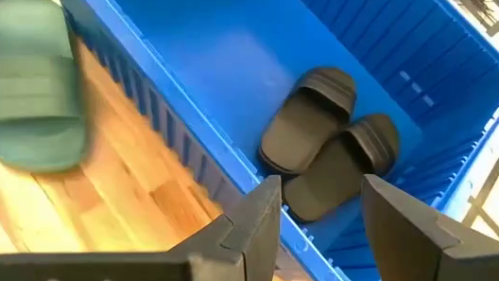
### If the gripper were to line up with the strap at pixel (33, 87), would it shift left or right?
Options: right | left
left

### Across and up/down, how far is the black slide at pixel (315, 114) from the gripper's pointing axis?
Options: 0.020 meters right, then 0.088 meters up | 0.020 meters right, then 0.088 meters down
0.020 meters right, then 0.088 meters down

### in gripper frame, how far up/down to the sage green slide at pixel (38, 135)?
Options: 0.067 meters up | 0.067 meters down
0.067 meters down

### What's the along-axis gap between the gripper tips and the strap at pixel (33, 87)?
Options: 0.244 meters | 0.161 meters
0.244 meters

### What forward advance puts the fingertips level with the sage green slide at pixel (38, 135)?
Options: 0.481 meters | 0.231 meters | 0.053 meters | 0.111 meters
0.231 meters

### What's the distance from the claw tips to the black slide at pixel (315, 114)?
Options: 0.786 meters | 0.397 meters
0.397 meters

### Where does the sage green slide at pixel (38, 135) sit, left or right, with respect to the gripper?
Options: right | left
left

